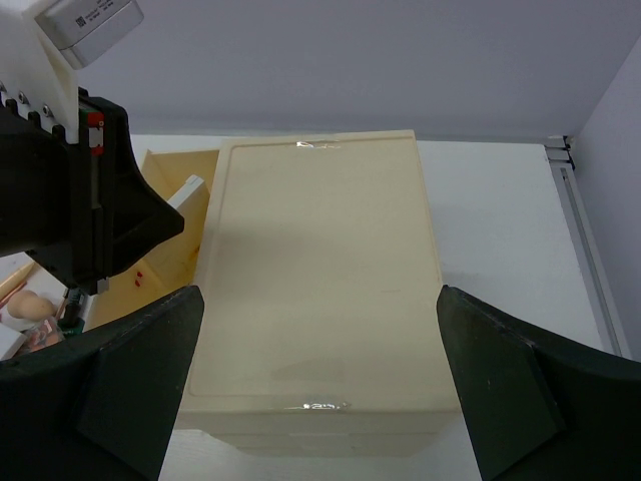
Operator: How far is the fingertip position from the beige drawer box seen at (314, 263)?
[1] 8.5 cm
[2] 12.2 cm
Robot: [2]
